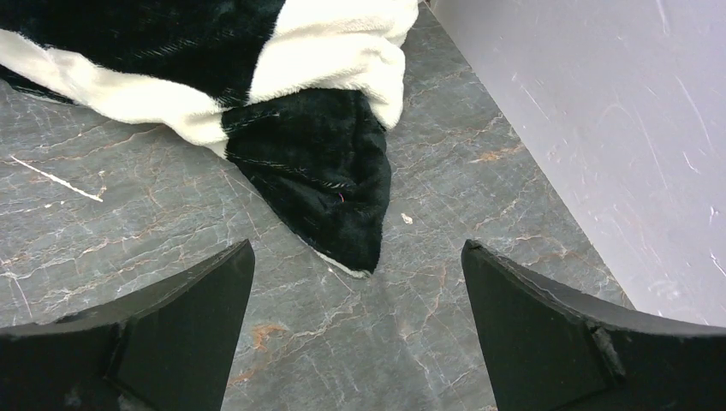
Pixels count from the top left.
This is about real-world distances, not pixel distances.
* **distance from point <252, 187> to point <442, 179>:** 14.9 centimeters
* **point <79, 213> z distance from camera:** 22.1 centimeters
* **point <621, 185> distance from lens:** 30.6 centimeters
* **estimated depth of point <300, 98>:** 22.7 centimeters
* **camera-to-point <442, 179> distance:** 30.2 centimeters
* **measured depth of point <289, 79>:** 21.4 centimeters
